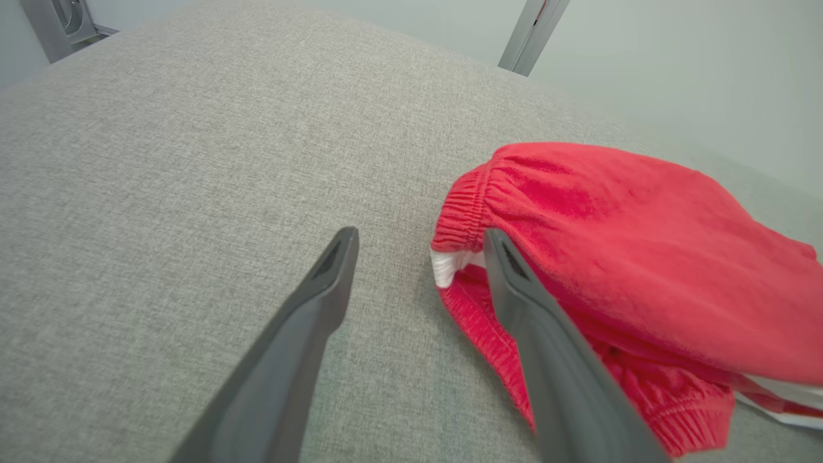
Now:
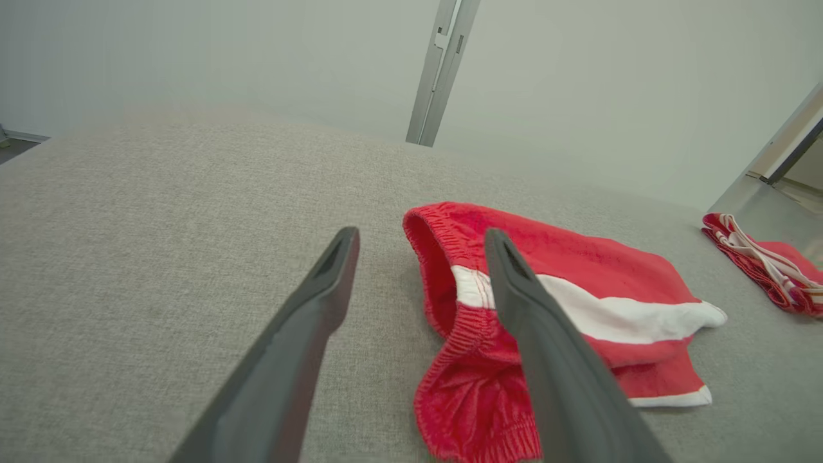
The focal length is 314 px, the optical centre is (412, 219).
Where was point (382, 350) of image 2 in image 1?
hidden
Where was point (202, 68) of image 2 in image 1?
out of view
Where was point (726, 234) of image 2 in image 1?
out of view
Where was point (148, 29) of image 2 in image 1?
out of view
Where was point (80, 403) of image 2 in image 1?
[192, 307]
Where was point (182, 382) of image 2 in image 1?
hidden
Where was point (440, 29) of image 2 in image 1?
out of view
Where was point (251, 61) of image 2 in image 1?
out of view
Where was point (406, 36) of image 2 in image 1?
out of view
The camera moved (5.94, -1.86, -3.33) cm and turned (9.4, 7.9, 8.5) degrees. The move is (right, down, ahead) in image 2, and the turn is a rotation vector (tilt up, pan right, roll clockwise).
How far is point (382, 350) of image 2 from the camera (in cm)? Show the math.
Same point in image 1: hidden, so can't triangulate
Depth by eye ~ 19.2 cm
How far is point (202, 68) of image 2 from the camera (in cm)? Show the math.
Same point in image 1: out of view, so can't triangulate
Depth by eye ~ 66.1 cm
